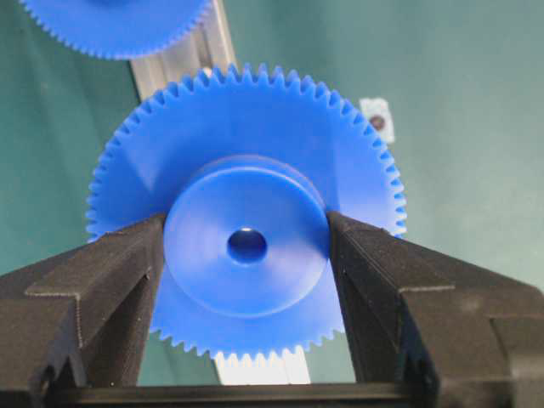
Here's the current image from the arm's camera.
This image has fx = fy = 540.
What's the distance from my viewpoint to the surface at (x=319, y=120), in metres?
About 0.169 m
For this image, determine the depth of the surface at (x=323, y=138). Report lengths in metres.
About 0.171 m
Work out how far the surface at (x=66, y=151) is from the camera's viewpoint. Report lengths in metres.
About 0.397 m
